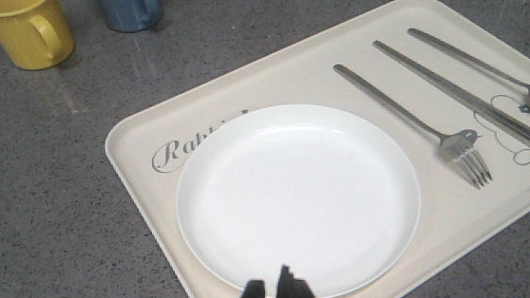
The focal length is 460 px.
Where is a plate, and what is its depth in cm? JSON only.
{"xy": [296, 195], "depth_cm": 37.1}
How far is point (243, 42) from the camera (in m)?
0.498
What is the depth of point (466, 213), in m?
0.356
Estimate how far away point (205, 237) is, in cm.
35.0
